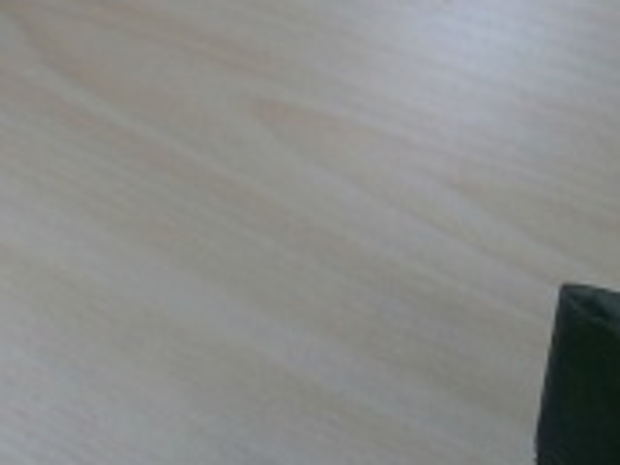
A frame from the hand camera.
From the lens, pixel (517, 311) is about 166mm away.
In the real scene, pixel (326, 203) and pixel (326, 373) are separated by 42mm, point to point.
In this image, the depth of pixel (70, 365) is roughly 144mm.
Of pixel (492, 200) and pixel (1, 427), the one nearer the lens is pixel (1, 427).
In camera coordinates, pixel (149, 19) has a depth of 211mm.
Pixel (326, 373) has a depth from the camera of 151mm.
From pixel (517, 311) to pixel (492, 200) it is 30mm.
